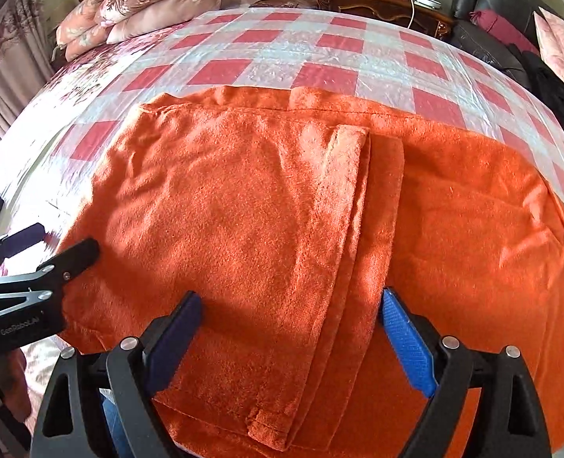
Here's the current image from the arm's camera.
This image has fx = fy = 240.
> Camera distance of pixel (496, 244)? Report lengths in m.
0.112m
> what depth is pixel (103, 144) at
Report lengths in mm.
186mm
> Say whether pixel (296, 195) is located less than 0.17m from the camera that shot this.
Yes
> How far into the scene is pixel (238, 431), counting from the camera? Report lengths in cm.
8.6cm
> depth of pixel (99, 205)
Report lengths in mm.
138mm
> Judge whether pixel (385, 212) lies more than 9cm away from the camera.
Yes
